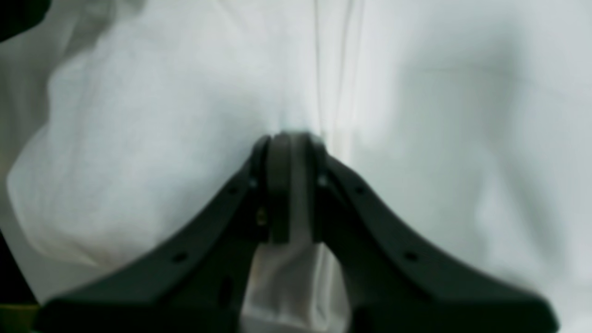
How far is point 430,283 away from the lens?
5.1 cm

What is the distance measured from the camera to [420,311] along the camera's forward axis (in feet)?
0.132

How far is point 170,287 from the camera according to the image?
5.0cm

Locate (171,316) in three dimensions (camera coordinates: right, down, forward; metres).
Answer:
(-0.020, 0.024, 0.040)

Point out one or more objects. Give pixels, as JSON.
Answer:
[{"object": "t-shirt", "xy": [161, 138]}]

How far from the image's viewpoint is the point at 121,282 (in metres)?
0.051

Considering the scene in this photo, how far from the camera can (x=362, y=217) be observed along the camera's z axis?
70mm

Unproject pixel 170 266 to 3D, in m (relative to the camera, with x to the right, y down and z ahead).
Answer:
(-0.028, 0.022, 0.056)

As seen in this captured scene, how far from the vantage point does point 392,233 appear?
6.5 cm

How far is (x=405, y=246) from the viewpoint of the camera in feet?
0.198

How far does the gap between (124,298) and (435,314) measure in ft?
0.179

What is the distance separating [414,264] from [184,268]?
5.0 centimetres

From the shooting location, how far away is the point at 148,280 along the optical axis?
2.03 inches
